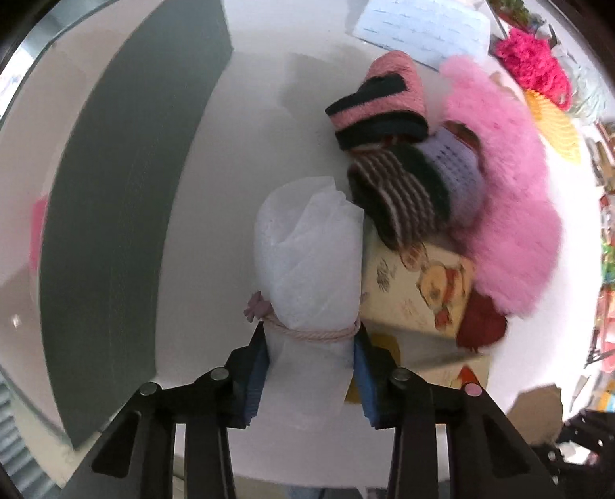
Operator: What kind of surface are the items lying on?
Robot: A smooth, whitish surface
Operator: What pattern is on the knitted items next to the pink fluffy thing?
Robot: Stripes
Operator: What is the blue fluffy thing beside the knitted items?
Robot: The fluffy thing beside the knitted items is pink, not blue, and it looks like a soft plush item.
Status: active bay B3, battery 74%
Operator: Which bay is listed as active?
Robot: The active bay is B3.
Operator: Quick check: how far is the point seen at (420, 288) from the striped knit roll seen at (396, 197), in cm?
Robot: 6 cm
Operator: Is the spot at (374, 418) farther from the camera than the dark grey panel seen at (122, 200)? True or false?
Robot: false
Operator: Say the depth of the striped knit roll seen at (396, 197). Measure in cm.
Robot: 11 cm
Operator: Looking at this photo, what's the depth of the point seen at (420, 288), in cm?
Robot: 13 cm
